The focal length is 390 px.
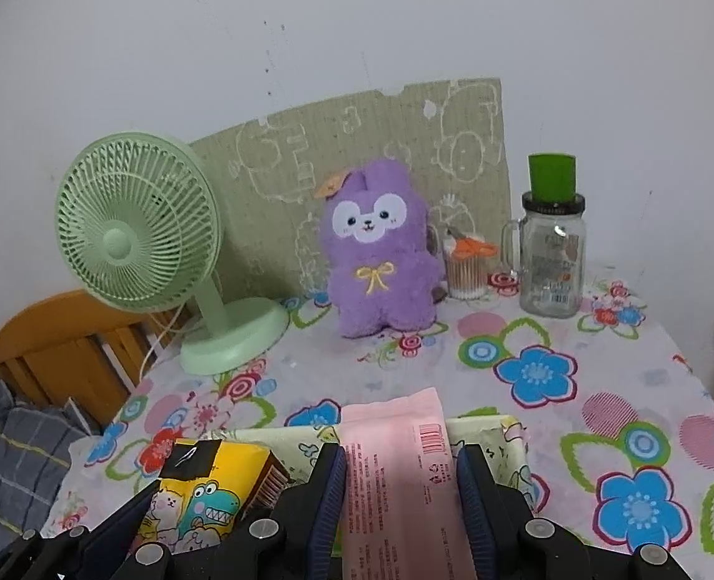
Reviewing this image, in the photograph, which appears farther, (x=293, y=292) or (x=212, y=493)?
(x=293, y=292)

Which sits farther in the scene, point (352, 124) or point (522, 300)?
point (352, 124)

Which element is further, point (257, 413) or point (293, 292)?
point (293, 292)

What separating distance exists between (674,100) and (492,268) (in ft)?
1.32

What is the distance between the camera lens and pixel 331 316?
532 millimetres

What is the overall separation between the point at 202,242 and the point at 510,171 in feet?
1.29

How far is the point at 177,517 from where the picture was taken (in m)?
0.10

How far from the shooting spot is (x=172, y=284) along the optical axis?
0.39 m

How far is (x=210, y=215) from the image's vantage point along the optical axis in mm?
374

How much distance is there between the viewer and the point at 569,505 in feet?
0.68

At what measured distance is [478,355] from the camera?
1.254ft

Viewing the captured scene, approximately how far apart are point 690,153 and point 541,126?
256mm

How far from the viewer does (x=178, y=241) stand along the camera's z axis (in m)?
0.36

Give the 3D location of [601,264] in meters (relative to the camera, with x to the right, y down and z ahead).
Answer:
(0.365, -0.052, 0.500)

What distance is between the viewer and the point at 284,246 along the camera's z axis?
0.59m

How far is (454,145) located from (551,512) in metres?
0.44

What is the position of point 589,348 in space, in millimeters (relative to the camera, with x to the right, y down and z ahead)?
(243, 54, 350)

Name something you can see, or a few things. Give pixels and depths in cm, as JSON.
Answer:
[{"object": "yellow pack", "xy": [204, 499], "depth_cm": 10.5}, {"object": "pink pack", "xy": [404, 505], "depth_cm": 9.9}]
